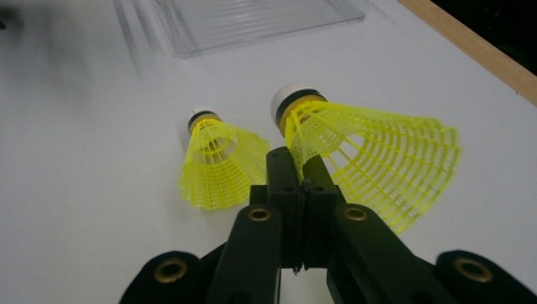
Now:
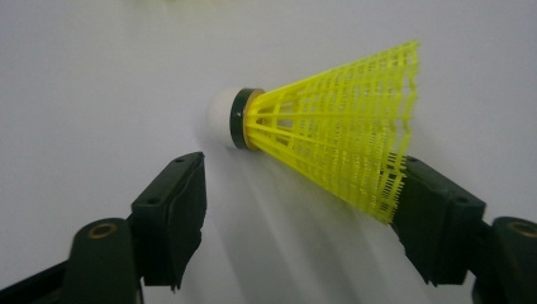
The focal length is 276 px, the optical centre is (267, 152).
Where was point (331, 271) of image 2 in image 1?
out of view
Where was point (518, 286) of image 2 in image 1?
on the gripper
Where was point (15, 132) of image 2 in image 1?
out of view
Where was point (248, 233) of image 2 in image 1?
out of view
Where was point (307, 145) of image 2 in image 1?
moved
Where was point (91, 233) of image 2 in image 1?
on the gripper
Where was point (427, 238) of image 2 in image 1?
on the gripper
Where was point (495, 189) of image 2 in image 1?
out of view
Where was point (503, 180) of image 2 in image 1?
out of view
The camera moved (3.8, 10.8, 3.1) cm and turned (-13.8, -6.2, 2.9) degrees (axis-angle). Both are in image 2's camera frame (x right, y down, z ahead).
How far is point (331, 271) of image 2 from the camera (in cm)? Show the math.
Match in image 1: out of view, so can't triangulate
Depth by eye ~ 11.0 cm
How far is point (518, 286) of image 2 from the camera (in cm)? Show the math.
Match in image 1: it moves with the camera, so can't triangulate
Depth by eye ~ 4.9 cm
